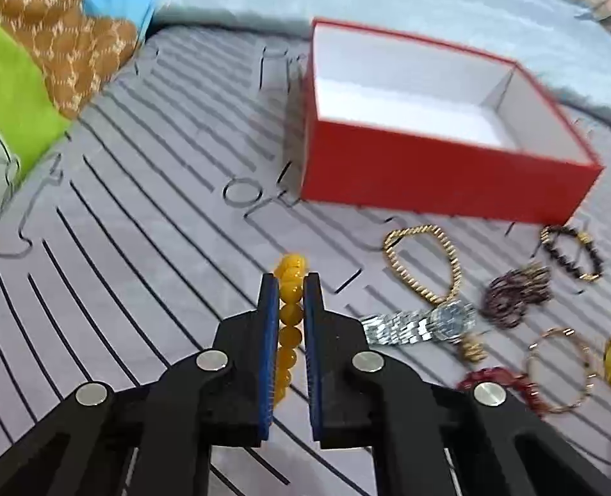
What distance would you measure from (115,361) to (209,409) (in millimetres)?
133

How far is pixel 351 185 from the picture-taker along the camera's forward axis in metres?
0.249

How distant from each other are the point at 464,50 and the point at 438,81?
0.147ft

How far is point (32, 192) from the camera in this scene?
22.4cm

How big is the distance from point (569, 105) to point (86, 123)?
1.970ft

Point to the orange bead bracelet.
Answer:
(290,317)

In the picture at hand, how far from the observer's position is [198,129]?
0.290 metres

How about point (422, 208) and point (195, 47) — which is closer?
point (422, 208)

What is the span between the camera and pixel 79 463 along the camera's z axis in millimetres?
47

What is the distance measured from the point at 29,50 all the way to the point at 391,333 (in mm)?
384

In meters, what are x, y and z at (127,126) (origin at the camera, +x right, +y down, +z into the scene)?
(-0.141, -0.093, 0.279)

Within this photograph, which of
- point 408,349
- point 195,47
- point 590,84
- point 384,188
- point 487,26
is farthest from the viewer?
point 487,26

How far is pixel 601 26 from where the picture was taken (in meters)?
0.876

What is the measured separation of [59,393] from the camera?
0.513 feet

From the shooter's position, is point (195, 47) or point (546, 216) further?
point (195, 47)

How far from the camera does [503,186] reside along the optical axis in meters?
0.247

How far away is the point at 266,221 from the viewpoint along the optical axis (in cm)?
24.6

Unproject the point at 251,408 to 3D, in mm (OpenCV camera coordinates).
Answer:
(-10, 30, 68)
